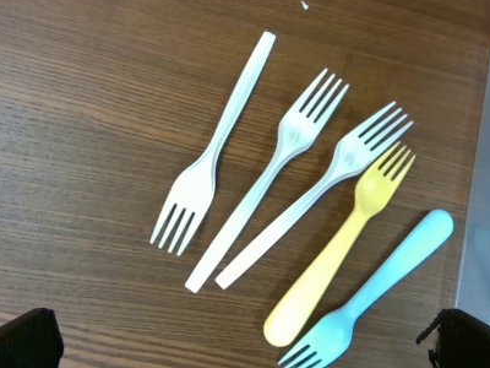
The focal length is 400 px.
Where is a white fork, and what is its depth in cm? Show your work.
Location: (303, 123)
Edges: (191, 290), (333, 76)
Span in pixels = √((333 - 191)² + (290 - 76)²) = 257 px
Physical span ≈ 17.8 cm
Depth = focal length · physical span / span in pixels = 400 · 17.8 / 257 = 27.7 cm
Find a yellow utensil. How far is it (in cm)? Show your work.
Location: (385, 174)
Edges: (271, 344), (403, 146)
Span in pixels = √((403 - 271)² + (344 - 146)²) = 238 px
Physical span ≈ 16.5 cm
Depth = focal length · physical span / span in pixels = 400 · 16.5 / 238 = 27.7 cm
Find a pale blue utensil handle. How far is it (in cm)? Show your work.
Location: (430, 233)
Edges: (349, 314), (448, 214)
Span in pixels = √((448 - 349)² + (314 - 214)²) = 141 px
Physical span ≈ 10.0 cm
Depth = focal length · physical span / span in pixels = 400 · 10.0 / 141 = 28.4 cm
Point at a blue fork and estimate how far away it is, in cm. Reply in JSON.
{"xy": [325, 341], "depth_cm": 24.8}
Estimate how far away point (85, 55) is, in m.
0.258
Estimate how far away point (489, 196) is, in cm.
28.6
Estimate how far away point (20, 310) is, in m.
0.231
